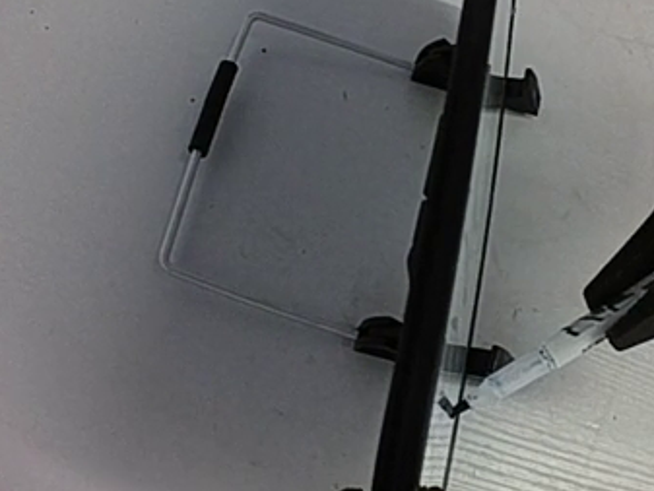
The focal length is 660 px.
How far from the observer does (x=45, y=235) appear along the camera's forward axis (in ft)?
1.020

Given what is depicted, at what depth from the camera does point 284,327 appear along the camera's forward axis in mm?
307

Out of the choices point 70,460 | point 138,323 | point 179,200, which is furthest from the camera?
point 179,200

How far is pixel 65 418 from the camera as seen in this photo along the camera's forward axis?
0.282m

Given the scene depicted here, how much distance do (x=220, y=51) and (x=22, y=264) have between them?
0.522 ft

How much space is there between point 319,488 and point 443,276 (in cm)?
22.2

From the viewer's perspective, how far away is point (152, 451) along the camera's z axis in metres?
0.281

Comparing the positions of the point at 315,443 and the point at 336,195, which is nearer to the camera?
the point at 315,443

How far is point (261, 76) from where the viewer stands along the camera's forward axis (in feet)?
1.163

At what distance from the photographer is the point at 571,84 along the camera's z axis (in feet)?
1.223

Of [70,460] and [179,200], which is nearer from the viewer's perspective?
[70,460]

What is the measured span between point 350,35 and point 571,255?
0.177 metres

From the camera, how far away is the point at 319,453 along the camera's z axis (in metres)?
0.288

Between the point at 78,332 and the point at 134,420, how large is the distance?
0.049m

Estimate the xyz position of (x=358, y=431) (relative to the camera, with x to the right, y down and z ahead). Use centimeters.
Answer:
(1.3, 8.5, 29.3)

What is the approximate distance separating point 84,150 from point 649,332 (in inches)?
10.96

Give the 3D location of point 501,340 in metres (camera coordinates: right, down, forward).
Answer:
(0.084, 0.047, 0.313)

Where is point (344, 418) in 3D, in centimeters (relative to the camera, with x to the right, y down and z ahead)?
(0.7, 7.9, 29.4)

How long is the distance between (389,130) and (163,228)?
0.129 metres

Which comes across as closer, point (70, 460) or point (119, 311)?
point (70, 460)

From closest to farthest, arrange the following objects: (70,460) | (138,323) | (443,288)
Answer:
(443,288), (70,460), (138,323)

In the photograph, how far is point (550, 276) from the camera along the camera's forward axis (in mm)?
327

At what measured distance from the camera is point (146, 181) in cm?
32.7
